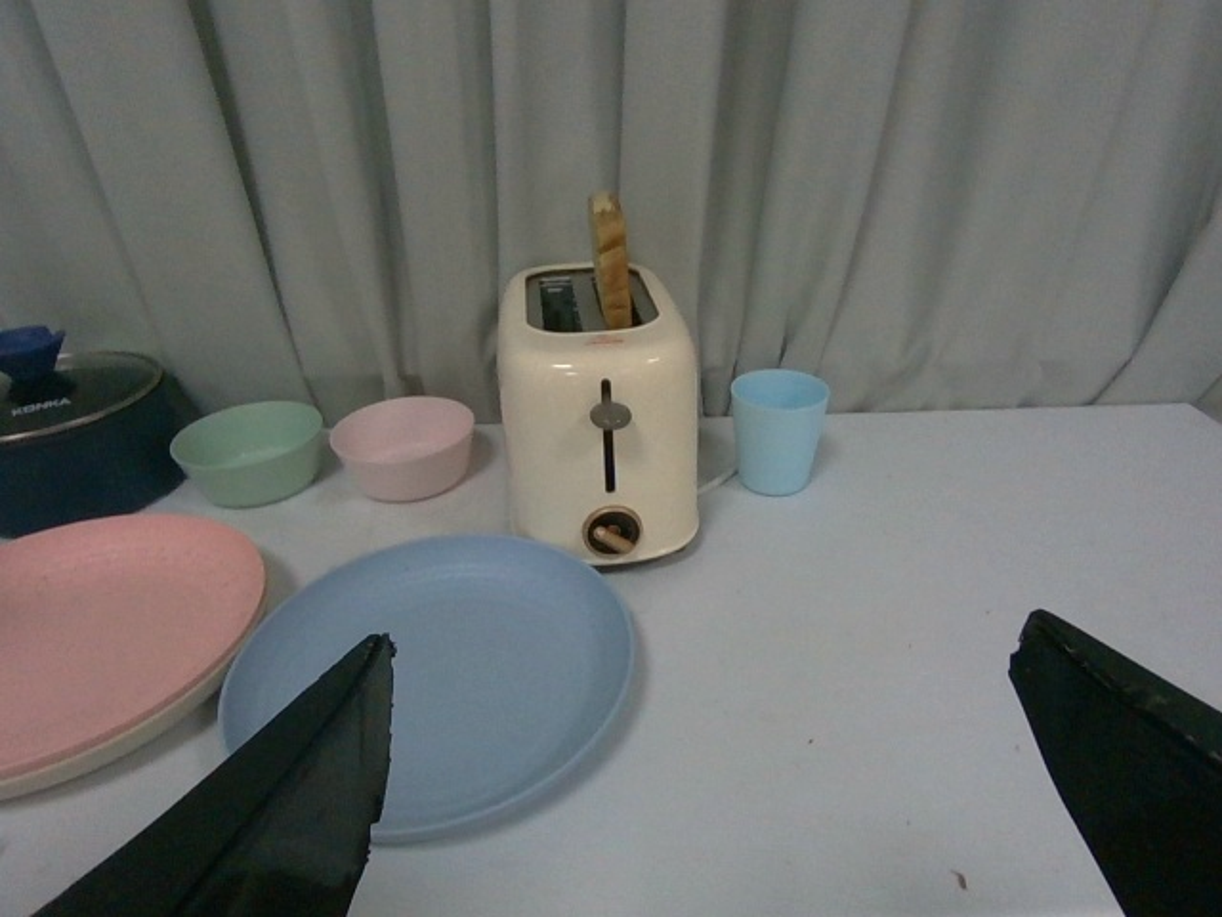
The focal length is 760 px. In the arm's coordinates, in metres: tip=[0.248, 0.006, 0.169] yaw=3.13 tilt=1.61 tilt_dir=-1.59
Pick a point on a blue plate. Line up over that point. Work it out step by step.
Blue plate: pixel (510, 635)
Where the gripper would land: below the picture
Gap right in the picture ≈ -0.078 m
Gap up in the picture ≈ 0.296 m
Picture right, in the arm's axes = (cos(yaw), sin(yaw)) = (cos(3.13), sin(3.13)) = (-1.000, 0.012)
Picture up, in the arm's axes = (-sin(yaw), cos(yaw)) = (-0.012, -1.000)
Move = gap right × picture right + gap up × picture up = -0.078 × (-1.000, 0.012) + 0.296 × (-0.012, -1.000) = (0.074, -0.297) m
Goal = tip + move = (0.248, 0.006) + (0.074, -0.297) = (0.322, -0.291) m
Distance to move = √(0.074² + (-0.297)²) = 0.306 m
Lined up before moving (within 0.02 m)? 0.306 ≥ 0.02, so no
